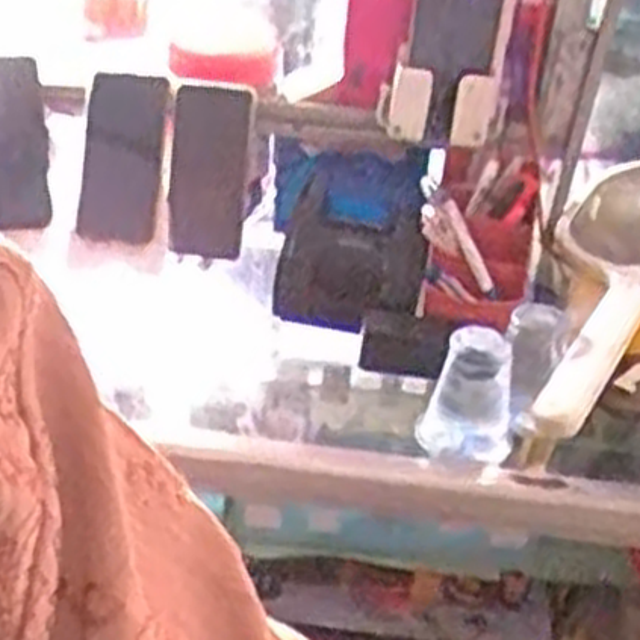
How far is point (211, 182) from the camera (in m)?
1.122
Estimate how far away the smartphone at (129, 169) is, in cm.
114.7
